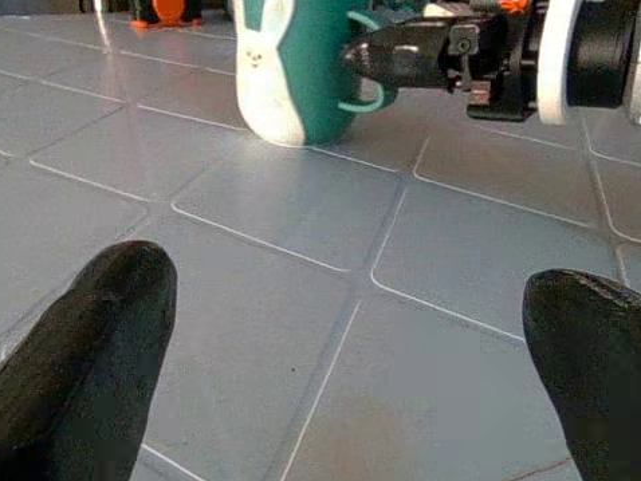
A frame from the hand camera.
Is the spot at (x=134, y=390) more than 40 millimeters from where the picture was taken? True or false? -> true
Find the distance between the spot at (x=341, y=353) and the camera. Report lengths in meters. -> 0.188 meters
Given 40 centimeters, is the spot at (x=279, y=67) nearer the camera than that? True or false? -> true
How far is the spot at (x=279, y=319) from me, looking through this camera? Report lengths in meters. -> 0.201 meters
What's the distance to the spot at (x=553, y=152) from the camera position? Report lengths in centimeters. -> 35.6 centimeters
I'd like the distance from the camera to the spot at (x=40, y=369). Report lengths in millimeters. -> 62 millimeters
